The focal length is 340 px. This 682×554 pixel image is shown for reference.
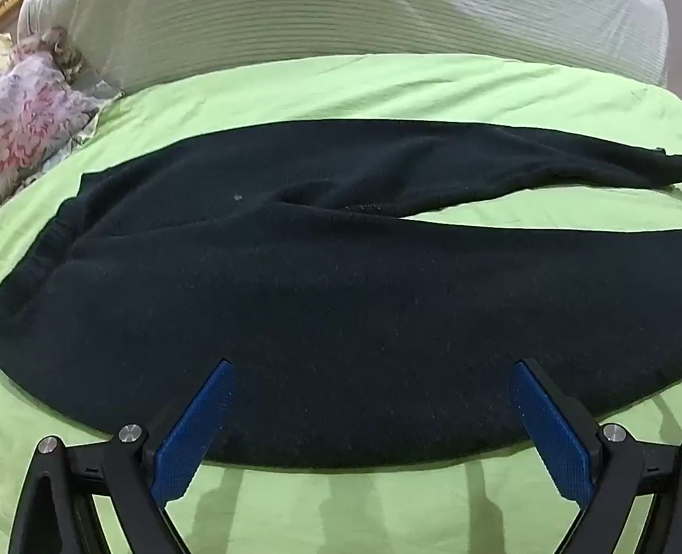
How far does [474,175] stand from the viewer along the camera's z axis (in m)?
0.249

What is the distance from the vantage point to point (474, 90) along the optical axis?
1.227 ft

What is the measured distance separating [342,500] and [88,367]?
155 mm

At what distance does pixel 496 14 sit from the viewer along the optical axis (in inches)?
15.93

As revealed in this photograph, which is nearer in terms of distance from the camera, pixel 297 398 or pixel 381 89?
pixel 297 398

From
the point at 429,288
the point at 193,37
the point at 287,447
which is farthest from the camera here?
the point at 193,37

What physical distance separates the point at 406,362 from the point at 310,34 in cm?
52.8

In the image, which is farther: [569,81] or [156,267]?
[569,81]

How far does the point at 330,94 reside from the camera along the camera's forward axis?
33.4 centimetres

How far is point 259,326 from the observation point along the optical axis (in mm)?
169

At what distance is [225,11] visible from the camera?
1.354 ft

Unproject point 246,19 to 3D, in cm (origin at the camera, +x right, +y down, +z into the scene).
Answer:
(-16.4, -40.8, 42.4)

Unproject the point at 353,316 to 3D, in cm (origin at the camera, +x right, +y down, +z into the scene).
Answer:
(0.6, 2.0, 17.0)

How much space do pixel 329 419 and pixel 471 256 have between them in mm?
118

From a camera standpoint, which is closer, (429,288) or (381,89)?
(429,288)

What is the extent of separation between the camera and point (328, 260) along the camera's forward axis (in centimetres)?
18.9

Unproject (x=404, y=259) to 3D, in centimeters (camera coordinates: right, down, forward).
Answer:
(3.5, -1.0, 18.7)

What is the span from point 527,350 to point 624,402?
68 mm

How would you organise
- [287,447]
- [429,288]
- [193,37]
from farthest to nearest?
[193,37]
[429,288]
[287,447]

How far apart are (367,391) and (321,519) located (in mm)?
62

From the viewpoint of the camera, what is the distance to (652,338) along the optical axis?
0.135 m

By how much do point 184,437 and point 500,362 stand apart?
0.451ft

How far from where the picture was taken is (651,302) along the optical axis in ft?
0.487
